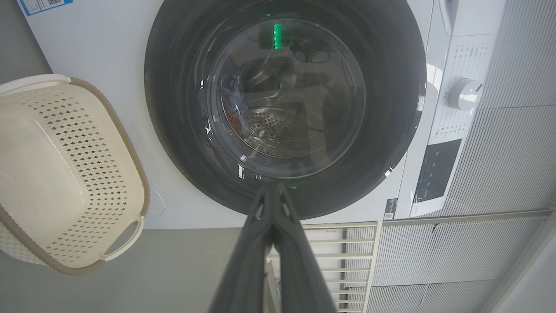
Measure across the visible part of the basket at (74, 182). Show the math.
Physical size ~ 29.6 cm
Edge pixels: (74, 78), (74, 274)
Size in pixels = 274 - 78 = 196 px
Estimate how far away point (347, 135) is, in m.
0.400
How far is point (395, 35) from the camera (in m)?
0.293
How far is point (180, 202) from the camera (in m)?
0.502
